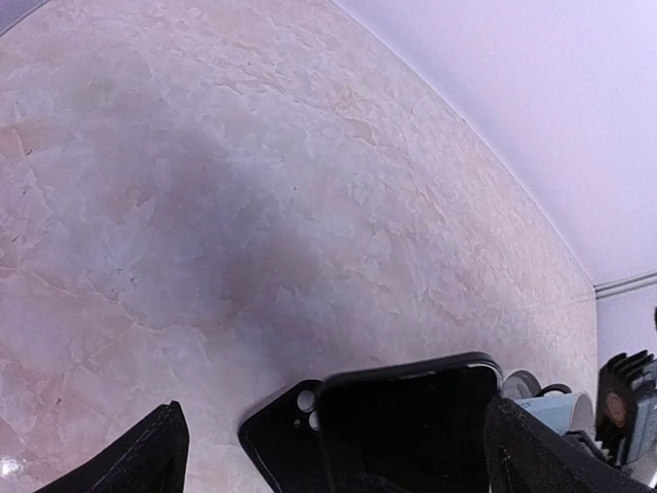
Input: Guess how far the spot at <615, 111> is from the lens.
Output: About 43.0 cm
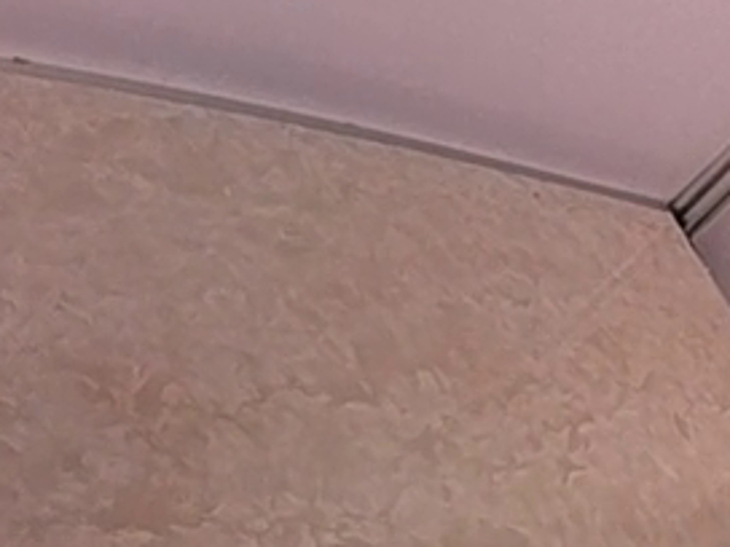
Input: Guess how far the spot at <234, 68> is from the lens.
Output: About 60.3 cm
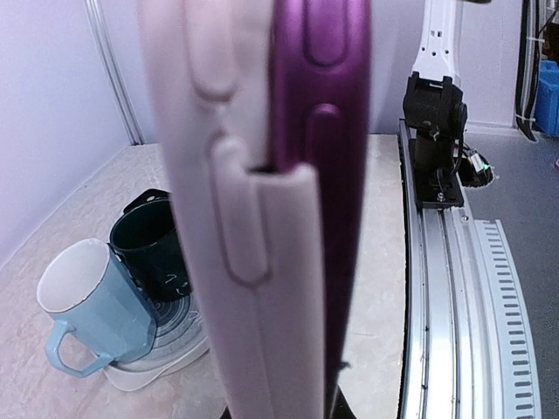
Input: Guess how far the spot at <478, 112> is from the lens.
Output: About 54.8 cm
